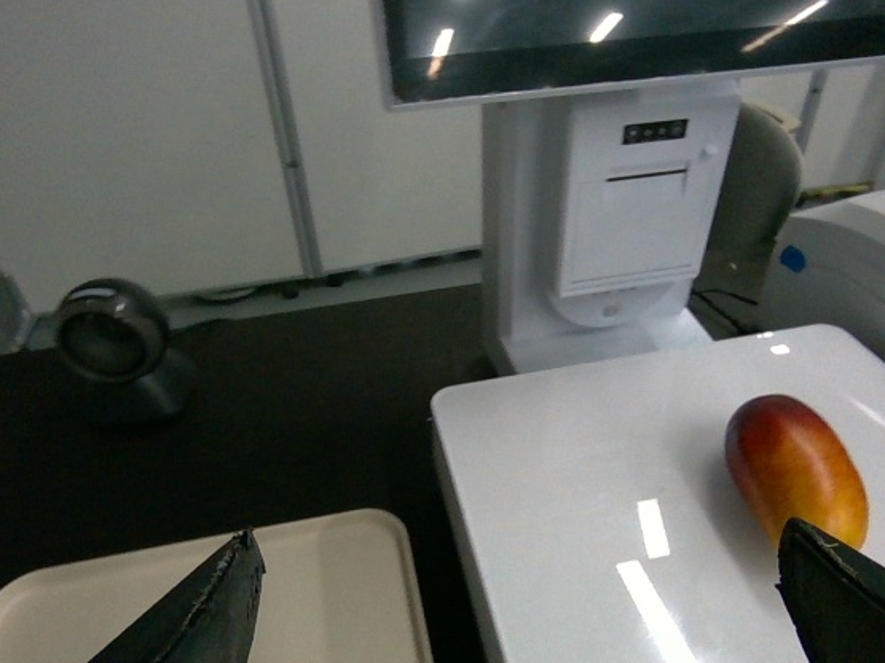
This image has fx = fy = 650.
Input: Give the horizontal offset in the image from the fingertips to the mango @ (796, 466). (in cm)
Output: Right by 17.7 centimeters.
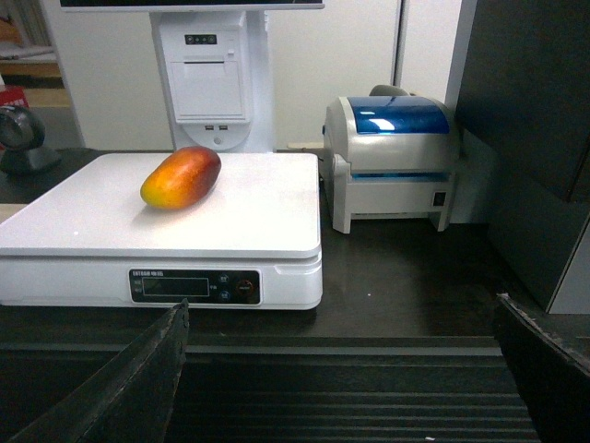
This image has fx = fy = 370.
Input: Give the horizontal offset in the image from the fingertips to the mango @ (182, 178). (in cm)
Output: Left by 14.4 centimeters.
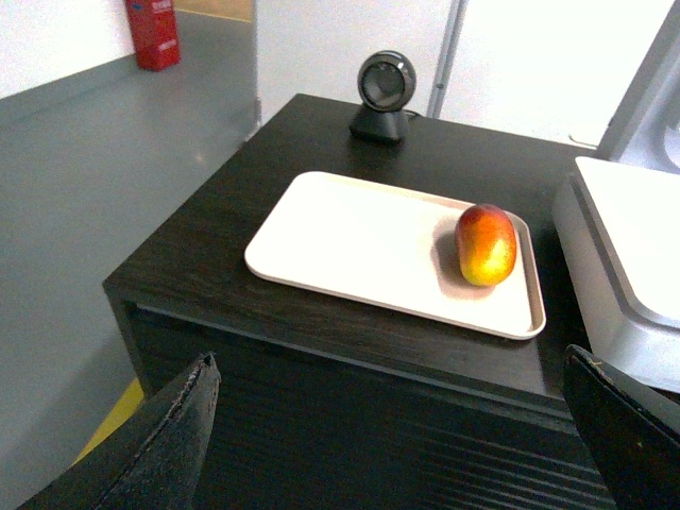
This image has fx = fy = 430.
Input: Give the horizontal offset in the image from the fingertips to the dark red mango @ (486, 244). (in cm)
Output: Right by 12.8 centimeters.
